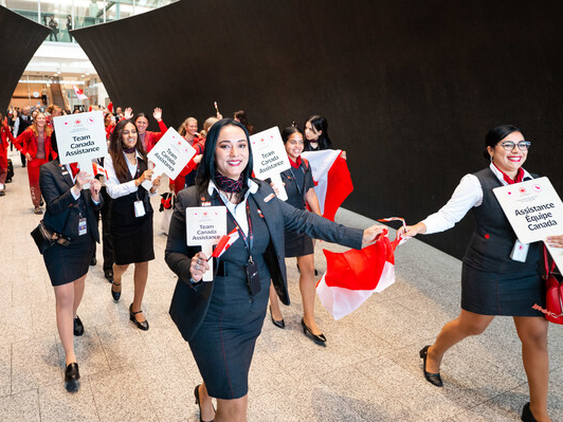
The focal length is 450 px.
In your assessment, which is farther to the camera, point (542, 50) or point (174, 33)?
point (174, 33)

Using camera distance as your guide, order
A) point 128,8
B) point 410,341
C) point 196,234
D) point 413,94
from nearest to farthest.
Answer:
point 196,234 → point 410,341 → point 413,94 → point 128,8

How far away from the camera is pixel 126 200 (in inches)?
150

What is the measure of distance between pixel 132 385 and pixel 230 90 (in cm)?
896

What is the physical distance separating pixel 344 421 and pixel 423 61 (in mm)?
4497

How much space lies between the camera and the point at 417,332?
400 cm

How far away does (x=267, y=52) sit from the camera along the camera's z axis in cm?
895

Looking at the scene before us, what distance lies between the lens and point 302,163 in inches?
159

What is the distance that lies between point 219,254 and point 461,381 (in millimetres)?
2387

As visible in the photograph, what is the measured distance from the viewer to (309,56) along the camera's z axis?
309 inches

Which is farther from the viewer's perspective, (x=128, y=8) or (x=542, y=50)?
(x=128, y=8)

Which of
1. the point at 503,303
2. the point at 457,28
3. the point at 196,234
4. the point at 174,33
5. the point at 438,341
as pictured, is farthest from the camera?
the point at 174,33

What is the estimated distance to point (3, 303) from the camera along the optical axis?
452cm

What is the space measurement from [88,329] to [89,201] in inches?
54.5

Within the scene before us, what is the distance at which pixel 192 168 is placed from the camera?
4902 mm

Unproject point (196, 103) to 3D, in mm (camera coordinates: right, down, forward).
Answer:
(-2521, -3189, 13337)

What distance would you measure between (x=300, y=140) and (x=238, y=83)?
23.2 feet

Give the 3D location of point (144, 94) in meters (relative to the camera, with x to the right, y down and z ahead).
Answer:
(-4.95, -4.20, 16.24)

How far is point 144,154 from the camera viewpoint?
398 cm

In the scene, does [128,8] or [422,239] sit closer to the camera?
[422,239]

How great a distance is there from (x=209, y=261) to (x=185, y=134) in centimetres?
476

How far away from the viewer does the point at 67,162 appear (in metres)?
3.03

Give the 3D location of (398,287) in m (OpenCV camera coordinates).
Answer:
(1.30, 0.85, 5.07)
